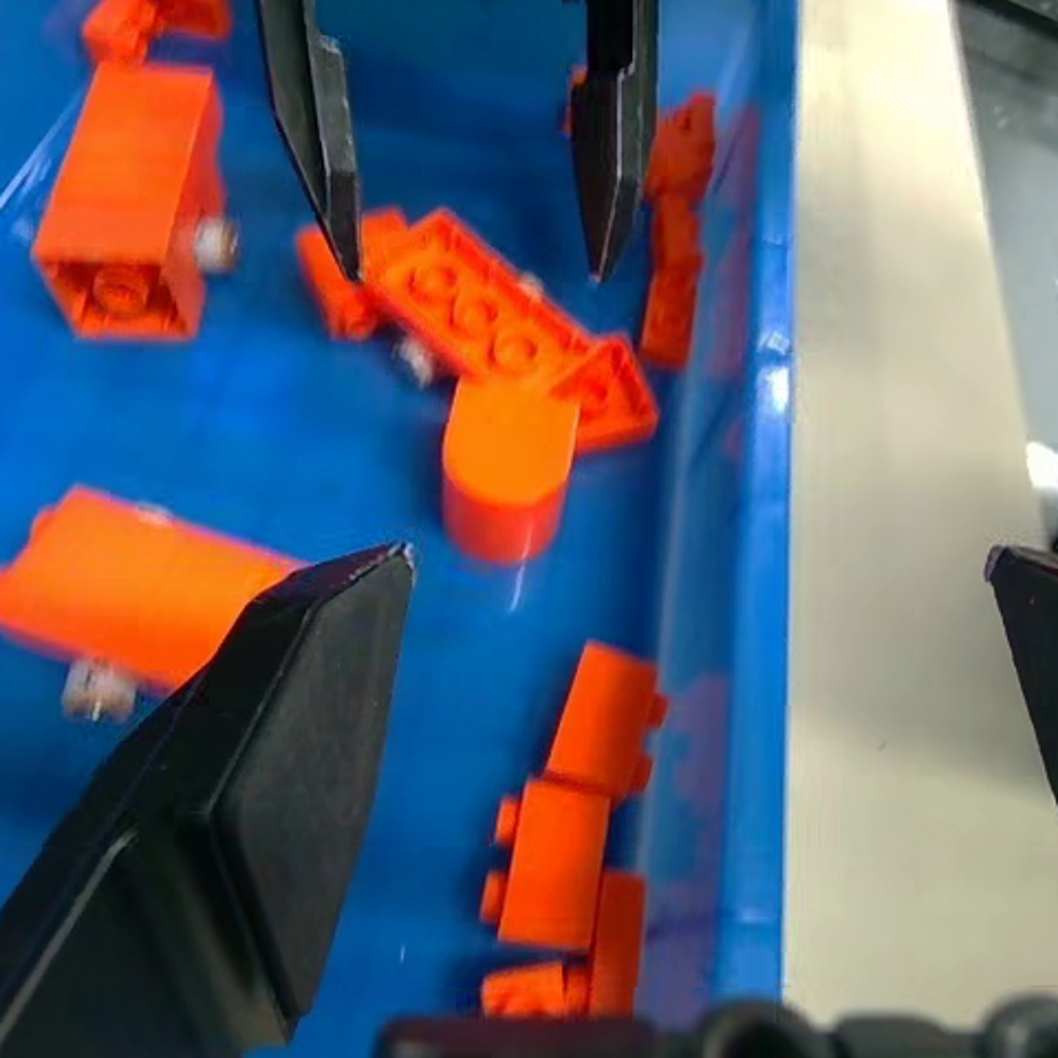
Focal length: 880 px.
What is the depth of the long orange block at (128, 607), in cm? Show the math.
Real size ≈ 3.2 cm
Opposite edges: (108, 663), (164, 512)
Size in the image = sqrt((164 - 108)^2 + (663 - 512)^2) = 161 px
Distance = focal length * real size / size in the image = 880 * 3.2 / 161 = 17.5 cm
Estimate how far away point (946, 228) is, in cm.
32.0
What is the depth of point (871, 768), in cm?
21.2
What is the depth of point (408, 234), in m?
0.23
